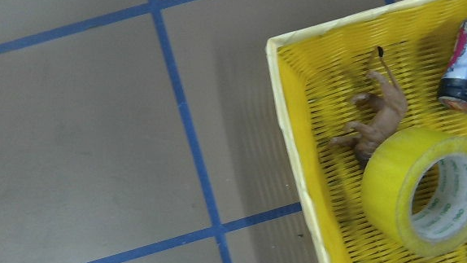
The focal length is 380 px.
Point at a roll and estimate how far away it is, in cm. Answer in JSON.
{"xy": [434, 230], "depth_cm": 35.2}
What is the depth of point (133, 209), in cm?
39.0
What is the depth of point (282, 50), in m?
0.339
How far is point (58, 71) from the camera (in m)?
0.380
